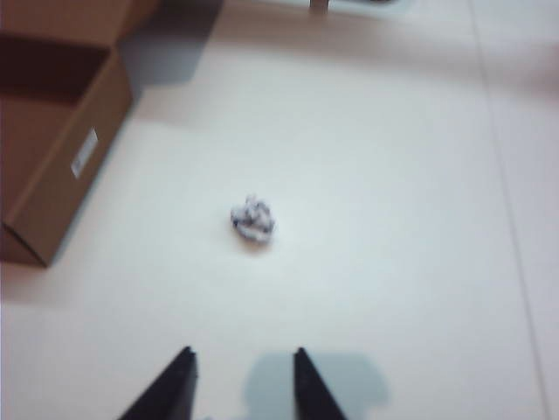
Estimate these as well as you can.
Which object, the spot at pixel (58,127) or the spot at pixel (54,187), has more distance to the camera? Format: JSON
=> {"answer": "spot at pixel (58,127)"}
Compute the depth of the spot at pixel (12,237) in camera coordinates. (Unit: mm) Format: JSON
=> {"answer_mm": 249}
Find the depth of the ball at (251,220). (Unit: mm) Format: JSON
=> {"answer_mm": 305}
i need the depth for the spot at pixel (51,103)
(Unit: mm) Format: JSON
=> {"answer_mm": 386}
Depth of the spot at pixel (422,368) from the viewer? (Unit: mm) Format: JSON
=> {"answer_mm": 267}
